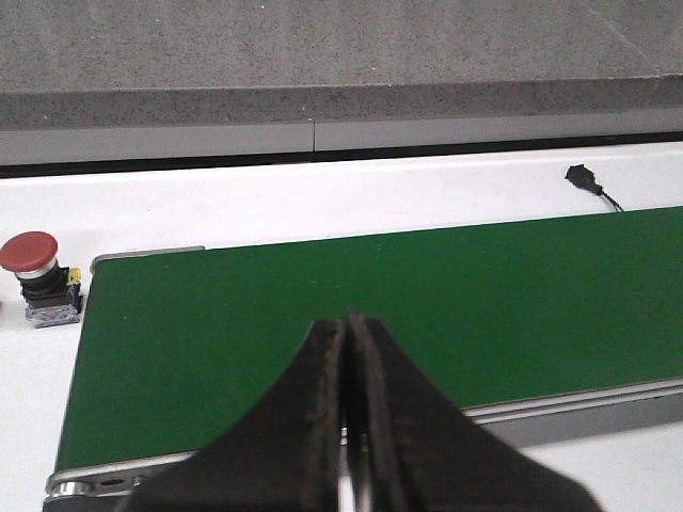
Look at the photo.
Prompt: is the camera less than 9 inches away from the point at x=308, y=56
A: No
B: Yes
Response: A

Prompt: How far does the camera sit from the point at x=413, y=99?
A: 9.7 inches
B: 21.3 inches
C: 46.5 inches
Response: B

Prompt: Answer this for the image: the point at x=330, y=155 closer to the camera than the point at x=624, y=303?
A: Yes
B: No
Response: B

